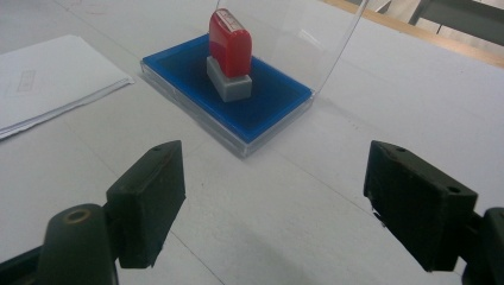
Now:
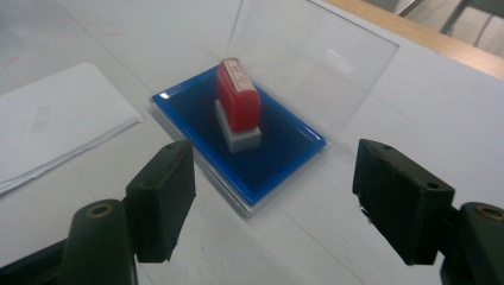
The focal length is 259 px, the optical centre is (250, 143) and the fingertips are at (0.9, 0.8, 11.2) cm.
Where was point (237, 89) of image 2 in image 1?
[231, 30]
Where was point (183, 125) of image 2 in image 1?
[175, 81]
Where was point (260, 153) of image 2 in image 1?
[252, 101]
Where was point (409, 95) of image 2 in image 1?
[380, 62]
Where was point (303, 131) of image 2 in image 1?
[290, 85]
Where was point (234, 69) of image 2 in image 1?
[226, 16]
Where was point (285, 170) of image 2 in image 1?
[276, 114]
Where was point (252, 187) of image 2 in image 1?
[247, 127]
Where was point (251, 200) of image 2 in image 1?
[247, 136]
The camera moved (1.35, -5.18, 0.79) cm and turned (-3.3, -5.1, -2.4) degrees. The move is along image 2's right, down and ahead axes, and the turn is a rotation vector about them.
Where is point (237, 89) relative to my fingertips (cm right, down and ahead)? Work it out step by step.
In image 1: (231, 30)
Lens distortion: small
Without the rotation = (231, 30) rotated by (3.3, 5.1, 2.4) degrees = (259, 12)
Parallax in y = 12 - 89 = -77 px
Pixels from centre = 12 - 143 = -131 px
Depth = (focal length * move down - pixels from centre * move ahead) / parallax = (259 * (-5.18) - (-131) * 0.79) / (-77) = (-1341.62 - (-103.49)) / (-77) = -1238.13 / (-77) = 16.1 cm
Right of the camera = (x - centre x) * depth / focal length = (237 - 250) * 16.1 / 259 = -0.8 cm
Down from the camera = (y - centre y) * depth / focal length = (89 - 143) * 16.1 / 259 = -3.4 cm
Offset = (right, down, depth) - fingertips = (-0.8, -3.4, 16.1) - (0.9, 0.8, 11.2) = (-1.7, -4.2, 4.9) cm
Between the fingers? no
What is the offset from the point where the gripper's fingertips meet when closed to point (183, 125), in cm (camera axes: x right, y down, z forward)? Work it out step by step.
In image 1: (175, 81)
Lens distortion: small
Without the rotation = (175, 81) rotated by (3.3, 5.1, 2.4) degrees = (201, 64)
Parallax in y = 64 - 125 = -61 px
Pixels from centre = 64 - 143 = -79 px
Depth = (focal length * move down - pixels from centre * move ahead) / parallax = (259 * (-5.18) - (-79) * 0.79) / (-61) = (-1341.62 - (-62.41)) / (-61) = -1279.21 / (-61) = 21.0 cm
Right of the camera = (x - centre x) * depth / focal length = (183 - 250) * 21.0 / 259 = -5.4 cm
Down from the camera = (y - centre y) * depth / focal length = (125 - 143) * 21.0 / 259 = -1.5 cm
Offset = (right, down, depth) - fingertips = (-5.4, -1.5, 21.0) - (0.9, 0.8, 11.2) = (-6.3, -2.3, 9.8) cm
Between the fingers? no
